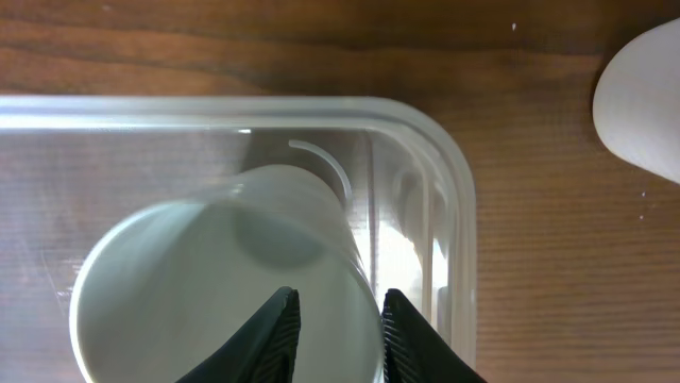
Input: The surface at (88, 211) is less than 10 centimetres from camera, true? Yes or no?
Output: no
